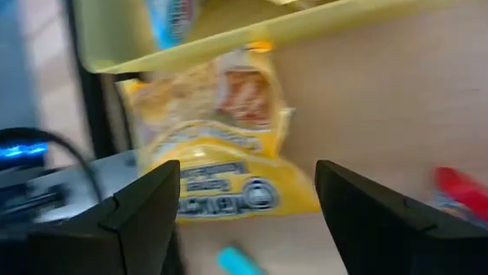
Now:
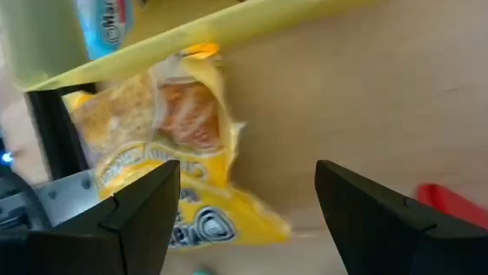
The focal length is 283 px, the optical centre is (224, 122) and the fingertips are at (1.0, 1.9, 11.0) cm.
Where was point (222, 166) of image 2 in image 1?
[271, 143]
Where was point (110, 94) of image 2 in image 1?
[172, 79]
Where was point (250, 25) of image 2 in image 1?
[305, 27]
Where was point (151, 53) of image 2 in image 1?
[219, 45]
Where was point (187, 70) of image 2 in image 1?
[249, 61]
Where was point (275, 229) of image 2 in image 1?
[311, 199]
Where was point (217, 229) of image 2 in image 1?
[261, 197]
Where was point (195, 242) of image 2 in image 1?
[238, 210]
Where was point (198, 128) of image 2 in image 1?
[256, 108]
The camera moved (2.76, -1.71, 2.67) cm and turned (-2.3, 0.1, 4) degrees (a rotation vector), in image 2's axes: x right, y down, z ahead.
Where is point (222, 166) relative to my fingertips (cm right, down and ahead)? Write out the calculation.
In image 1: (271, 143)
Lens distortion: small
Corrected for the turn = (271, 143) rotated by (2.3, -0.1, -4) degrees = (271, 128)
Parallax in x = 271 - 222 = 49 px
Pixels from centre = 271 - 224 = 47 px
Depth = (focal length * move right - pixels from centre * move ahead) / parallax = (283 * 2.76 - 47 * 2.67) / 49 = (781.08 - 125.49) / 49 = 655.59 / 49 = 13.4 cm
Right of the camera = (x - centre x) * depth / focal length = (222 - 224) * 13.4 / 283 = -0.1 cm
Down from the camera = (y - centre y) * depth / focal length = (166 - 122) * 13.4 / 283 = 2.1 cm
From the fingertips = (right, down, depth) - fingertips = (-0.1, 2.1, 13.4) - (1.0, 1.9, 11.0) = (-1.1, 0.2, 2.4) cm
Would closing now pinch that exact spot? no
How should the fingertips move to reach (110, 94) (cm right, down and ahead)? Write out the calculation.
In image 1: (172, 79)
Lens distortion: small
Corrected for the turn = (172, 79) rotated by (2.3, -0.1, -4) degrees = (168, 71)
Parallax in x = 168 - 110 = 58 px
Pixels from centre = 168 - 224 = -56 px
Depth = (focal length * move right - pixels from centre * move ahead) / parallax = (283 * 2.76 - (-56) * 2.67) / 58 = (781.08 - (-149.52)) / 58 = 930.6 / 58 = 16.0 cm
Right of the camera = (x - centre x) * depth / focal length = (110 - 224) * 16.0 / 283 = -6.4 cm
Down from the camera = (y - centre y) * depth / focal length = (94 - 122) * 16.0 / 283 = -1.6 cm
From the fingertips = (right, down, depth) - fingertips = (-6.4, -1.6, 16.0) - (1.0, 1.9, 11.0) = (-7.4, -3.5, 5.0) cm
Would closing now pinch that exact spot? no
